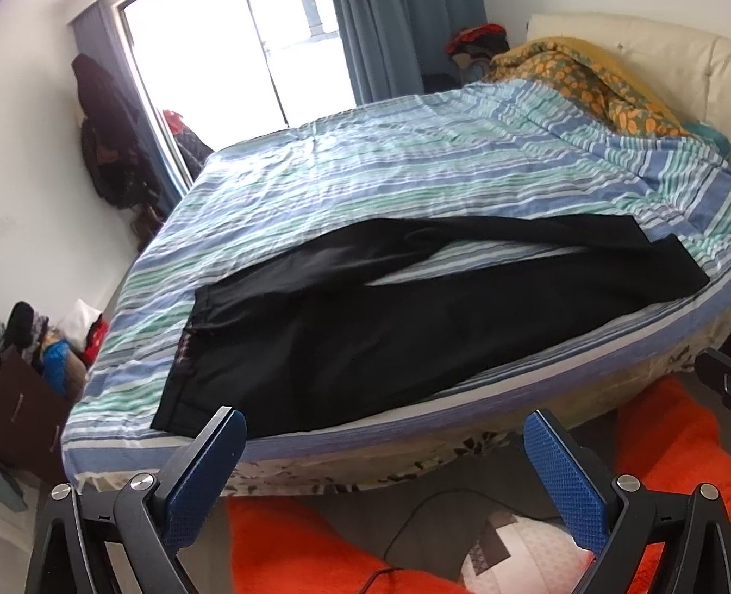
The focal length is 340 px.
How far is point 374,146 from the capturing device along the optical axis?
112.6 centimetres

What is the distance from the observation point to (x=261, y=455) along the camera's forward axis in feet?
1.288

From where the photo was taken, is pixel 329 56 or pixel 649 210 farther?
pixel 329 56

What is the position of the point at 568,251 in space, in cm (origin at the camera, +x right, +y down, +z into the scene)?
(33.8, -8.0, 49.0)

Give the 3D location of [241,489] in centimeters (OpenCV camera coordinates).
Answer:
(-23.0, 34.4, 50.9)

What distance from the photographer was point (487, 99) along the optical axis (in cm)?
124.1

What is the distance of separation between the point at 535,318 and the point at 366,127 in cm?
125.9

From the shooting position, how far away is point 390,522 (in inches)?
26.18

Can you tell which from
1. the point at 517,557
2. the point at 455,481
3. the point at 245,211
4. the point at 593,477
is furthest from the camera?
the point at 245,211

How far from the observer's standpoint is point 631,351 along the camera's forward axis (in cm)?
35.8

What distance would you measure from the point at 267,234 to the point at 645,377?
87.3 cm

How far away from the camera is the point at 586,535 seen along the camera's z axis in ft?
0.181

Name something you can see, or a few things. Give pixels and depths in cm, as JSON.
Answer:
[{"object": "black pants", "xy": [387, 330], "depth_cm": 45.6}, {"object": "bed", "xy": [442, 173], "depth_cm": 85.4}]

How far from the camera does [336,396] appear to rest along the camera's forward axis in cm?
39.5

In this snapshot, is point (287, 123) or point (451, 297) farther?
point (287, 123)

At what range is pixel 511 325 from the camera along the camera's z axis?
1.340ft

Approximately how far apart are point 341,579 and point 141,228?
2.882 metres

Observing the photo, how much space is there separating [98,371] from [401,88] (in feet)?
8.107
